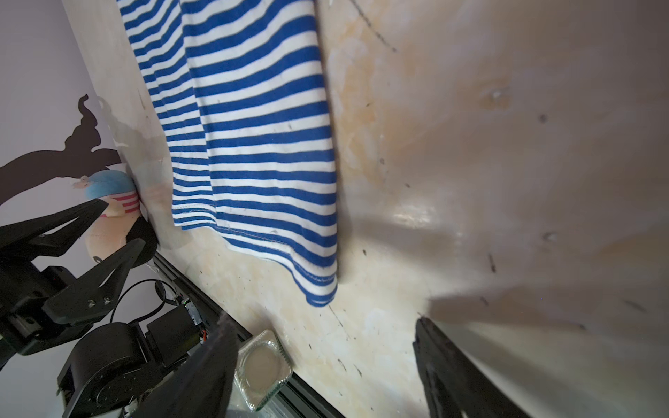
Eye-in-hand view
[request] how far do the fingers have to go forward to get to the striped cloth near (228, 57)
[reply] Around 7.7 cm
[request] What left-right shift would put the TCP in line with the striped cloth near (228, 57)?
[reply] Left by 5.3 cm
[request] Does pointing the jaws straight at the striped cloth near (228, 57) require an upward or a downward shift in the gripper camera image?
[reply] Up
